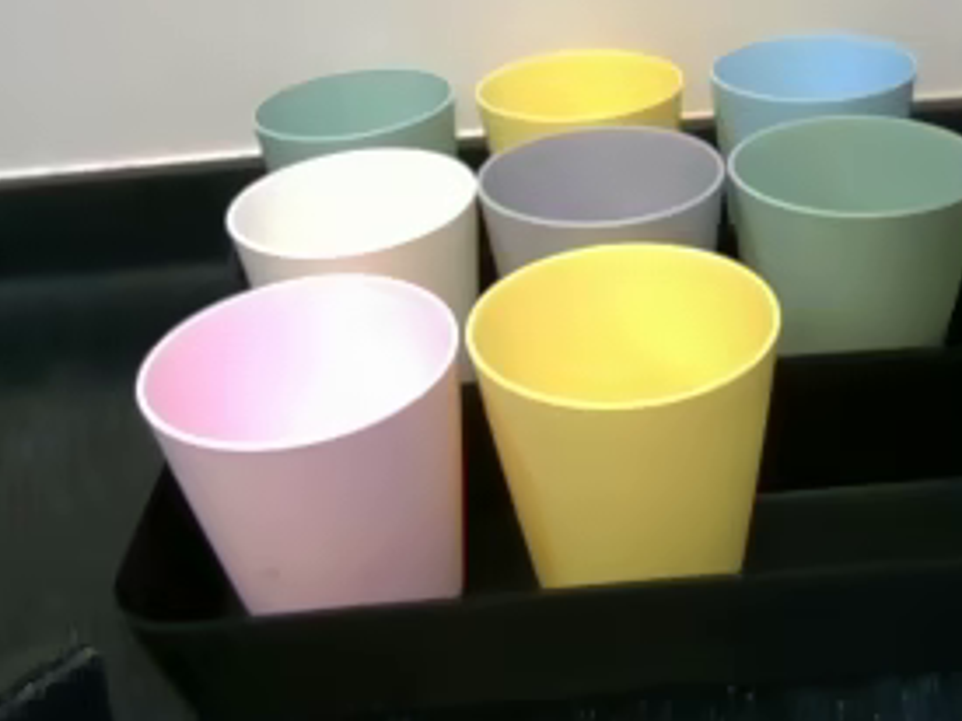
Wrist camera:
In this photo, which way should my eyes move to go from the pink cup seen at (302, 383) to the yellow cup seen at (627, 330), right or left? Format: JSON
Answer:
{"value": "right"}
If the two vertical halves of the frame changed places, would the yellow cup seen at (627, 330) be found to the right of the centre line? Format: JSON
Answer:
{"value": "no"}
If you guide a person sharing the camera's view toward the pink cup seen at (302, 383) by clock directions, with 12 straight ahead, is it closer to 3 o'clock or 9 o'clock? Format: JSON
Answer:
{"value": "9 o'clock"}
